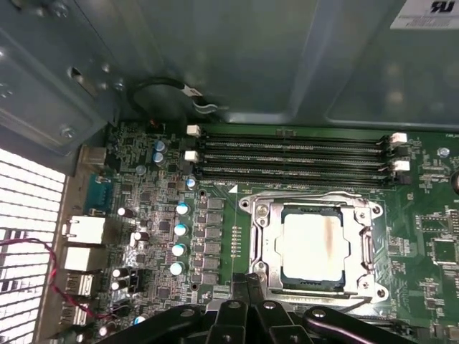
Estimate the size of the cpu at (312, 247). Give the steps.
Real size ≈ 4.9 cm
Edges: (276, 247), (348, 247)
Size in the image = 348 − 276 = 72 px
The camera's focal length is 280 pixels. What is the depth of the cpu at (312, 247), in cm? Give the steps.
Depth = focal length × real size ÷ size in the image = 280 × 4.9 ÷ 72 = 19.1 cm
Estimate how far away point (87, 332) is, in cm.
18.4
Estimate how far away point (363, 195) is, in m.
0.20
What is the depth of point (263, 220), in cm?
20.1
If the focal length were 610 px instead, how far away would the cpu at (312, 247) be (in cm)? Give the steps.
Depth = focal length × real size ÷ size in the image = 610 × 4.9 ÷ 72 = 41.5 cm
